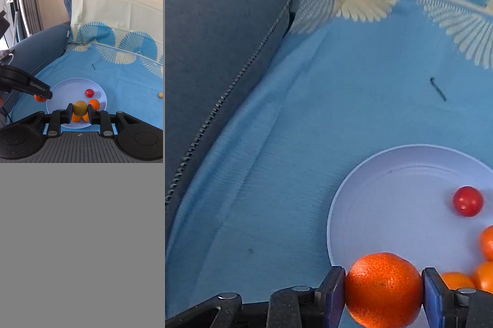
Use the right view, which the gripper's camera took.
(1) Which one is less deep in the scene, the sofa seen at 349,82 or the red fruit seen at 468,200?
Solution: The red fruit.
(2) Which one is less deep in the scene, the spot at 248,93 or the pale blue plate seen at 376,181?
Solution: The pale blue plate seen at 376,181.
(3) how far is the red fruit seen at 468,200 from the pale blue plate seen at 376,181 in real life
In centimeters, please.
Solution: 8.9 cm.
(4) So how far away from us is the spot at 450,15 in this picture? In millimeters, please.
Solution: 470 mm.
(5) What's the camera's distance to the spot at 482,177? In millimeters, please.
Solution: 314 mm.
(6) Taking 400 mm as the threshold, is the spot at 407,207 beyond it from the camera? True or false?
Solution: False.
